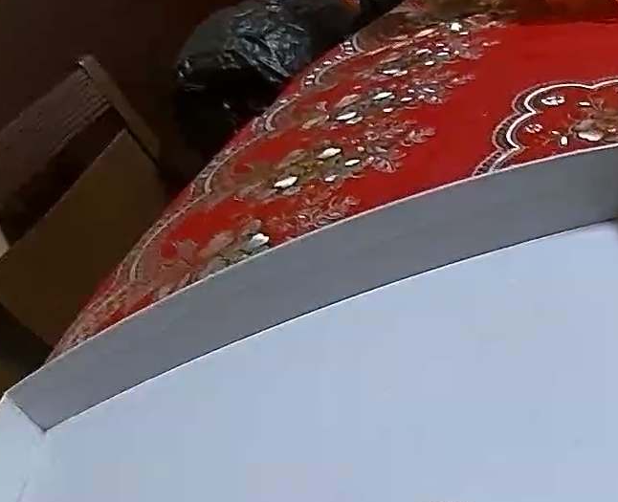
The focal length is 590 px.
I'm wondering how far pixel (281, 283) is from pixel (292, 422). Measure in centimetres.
6.8 cm.
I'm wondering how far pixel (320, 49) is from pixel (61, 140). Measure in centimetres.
39.3 cm.
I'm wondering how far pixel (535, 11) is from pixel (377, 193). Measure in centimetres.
36.9 cm.
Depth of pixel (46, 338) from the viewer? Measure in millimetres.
711 mm.
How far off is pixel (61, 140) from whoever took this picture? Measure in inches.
32.3 in.
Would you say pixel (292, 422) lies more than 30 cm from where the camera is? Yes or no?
No.
